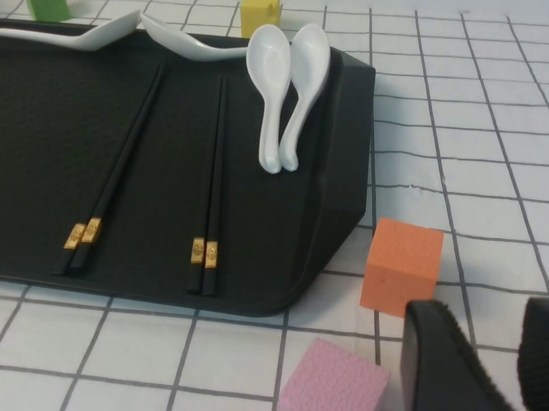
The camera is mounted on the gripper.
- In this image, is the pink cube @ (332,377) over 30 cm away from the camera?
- No
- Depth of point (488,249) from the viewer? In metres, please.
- 0.308 m from the camera.
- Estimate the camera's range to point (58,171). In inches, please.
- It's 13.9 in away.
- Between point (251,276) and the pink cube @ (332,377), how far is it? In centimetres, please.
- About 9.2 cm apart.
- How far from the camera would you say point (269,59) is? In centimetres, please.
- I'd say 42.7 cm.
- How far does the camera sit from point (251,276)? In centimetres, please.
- 29.0 cm from the camera.
